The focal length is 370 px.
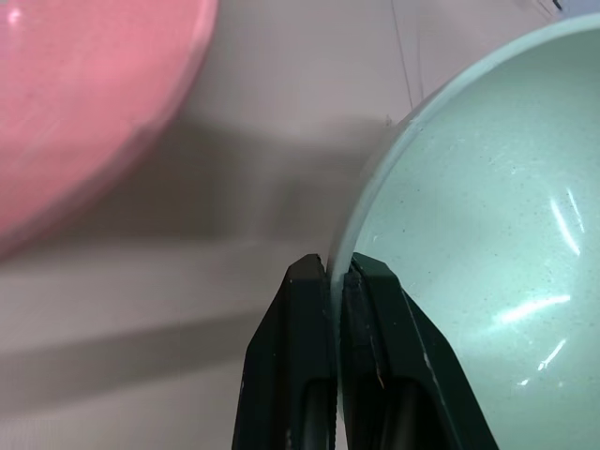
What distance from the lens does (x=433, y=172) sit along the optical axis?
112mm

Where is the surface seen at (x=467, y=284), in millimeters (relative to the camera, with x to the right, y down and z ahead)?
(60, 21, 128)

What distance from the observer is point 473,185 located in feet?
0.39

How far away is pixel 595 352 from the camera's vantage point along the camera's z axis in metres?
0.13

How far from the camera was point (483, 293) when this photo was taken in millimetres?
130

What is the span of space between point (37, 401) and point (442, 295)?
122 millimetres

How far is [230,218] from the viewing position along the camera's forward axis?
0.14 m

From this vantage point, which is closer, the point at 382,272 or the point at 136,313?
the point at 382,272

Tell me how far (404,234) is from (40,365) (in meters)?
0.11

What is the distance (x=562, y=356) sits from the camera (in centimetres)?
13.5

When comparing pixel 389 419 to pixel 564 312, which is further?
pixel 564 312

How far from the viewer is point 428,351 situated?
0.211 ft

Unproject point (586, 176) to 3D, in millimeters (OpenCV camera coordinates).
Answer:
(98, -16, 123)

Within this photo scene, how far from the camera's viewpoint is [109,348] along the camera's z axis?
106 mm

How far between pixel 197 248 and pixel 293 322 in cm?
6.6

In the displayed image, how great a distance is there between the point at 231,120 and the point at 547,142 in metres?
0.11

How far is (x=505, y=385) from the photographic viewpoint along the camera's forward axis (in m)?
0.13

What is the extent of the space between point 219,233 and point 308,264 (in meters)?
0.06

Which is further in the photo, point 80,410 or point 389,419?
point 80,410

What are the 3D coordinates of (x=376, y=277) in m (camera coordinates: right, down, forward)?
(0.016, 0.011, 0.075)

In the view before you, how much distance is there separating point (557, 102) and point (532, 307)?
0.236 feet
